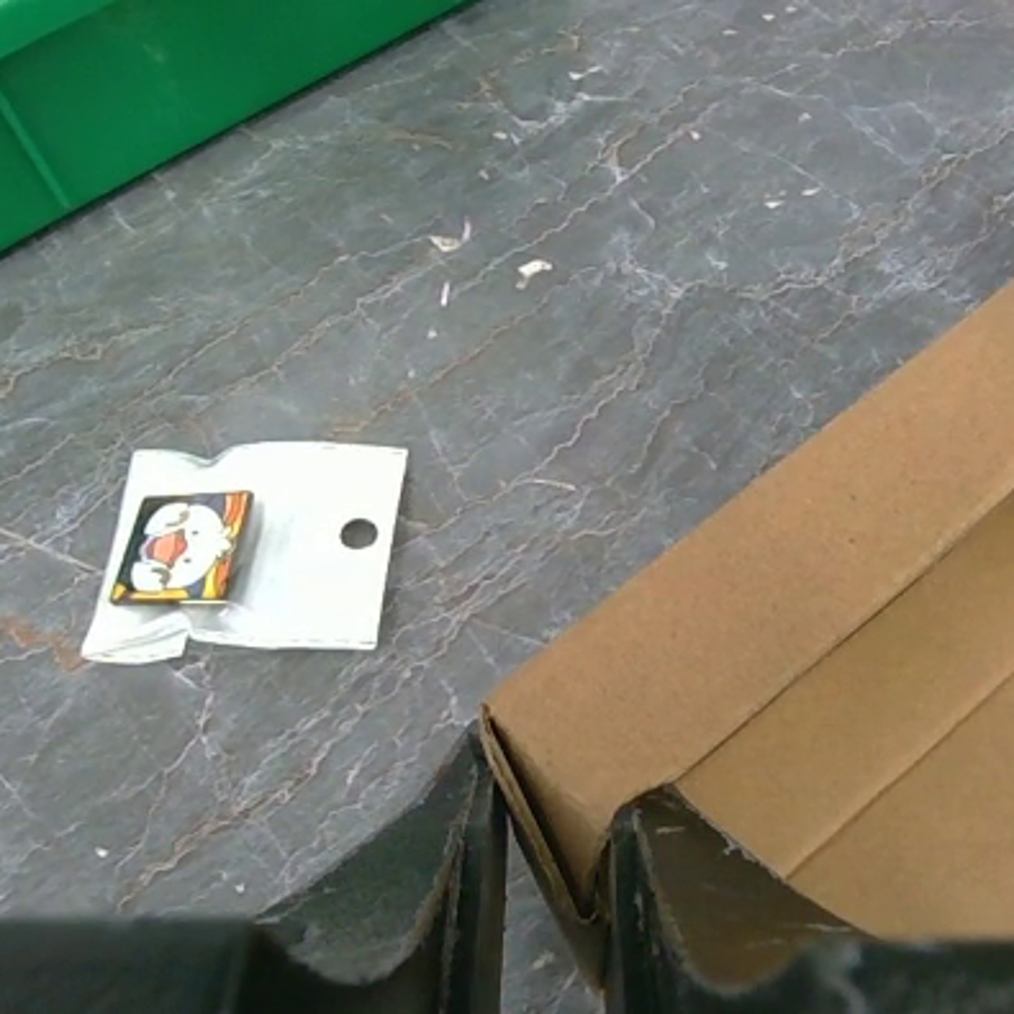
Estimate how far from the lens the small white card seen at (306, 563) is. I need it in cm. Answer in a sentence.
The distance between the lens and the small white card seen at (306, 563) is 21.0 cm.

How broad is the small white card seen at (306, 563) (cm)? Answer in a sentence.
Edge to edge, the small white card seen at (306, 563) spans 6.2 cm.

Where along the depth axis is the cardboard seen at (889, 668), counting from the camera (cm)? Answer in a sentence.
The cardboard seen at (889, 668) lies at roughly 19.7 cm from the camera.

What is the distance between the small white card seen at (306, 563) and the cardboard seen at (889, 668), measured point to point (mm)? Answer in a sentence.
distance from the small white card seen at (306, 563) to the cardboard seen at (889, 668) is roughly 120 mm

